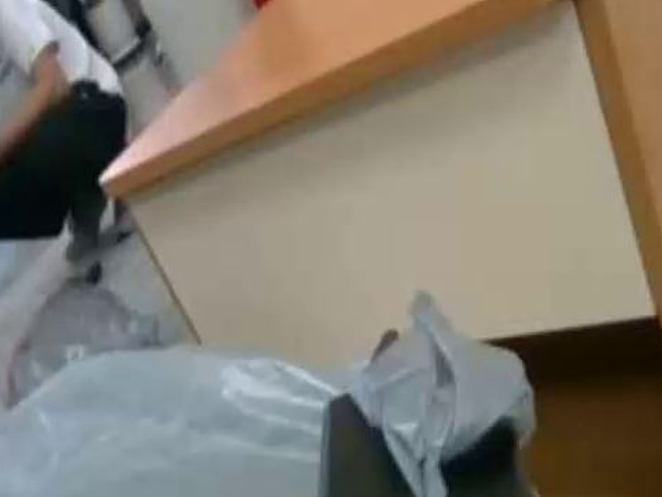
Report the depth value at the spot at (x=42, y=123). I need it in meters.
Its depth is about 2.073 m.

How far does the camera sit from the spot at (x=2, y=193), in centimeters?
It's roughly 212.0 cm from the lens.

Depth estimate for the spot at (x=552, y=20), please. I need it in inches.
The camera is 13.1 in from the spot at (x=552, y=20).

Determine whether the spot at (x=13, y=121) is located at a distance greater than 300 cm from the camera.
Nope

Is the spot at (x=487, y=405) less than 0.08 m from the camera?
Nope

